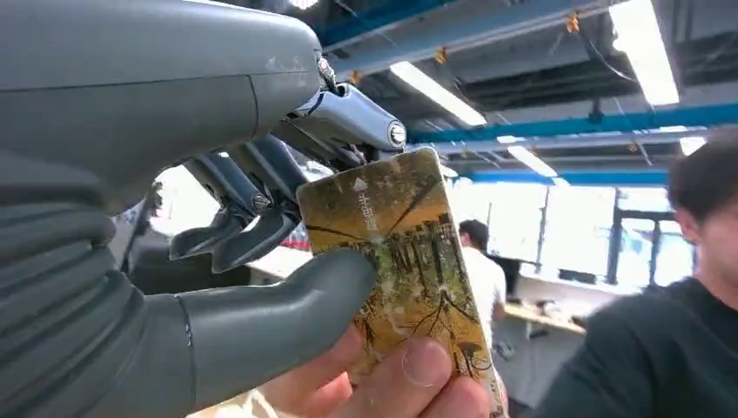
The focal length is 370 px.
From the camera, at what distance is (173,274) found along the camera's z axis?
0.679 m

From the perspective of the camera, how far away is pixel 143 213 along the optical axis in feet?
3.412

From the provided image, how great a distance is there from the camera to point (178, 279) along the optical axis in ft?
2.247

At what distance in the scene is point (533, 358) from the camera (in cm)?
223.4
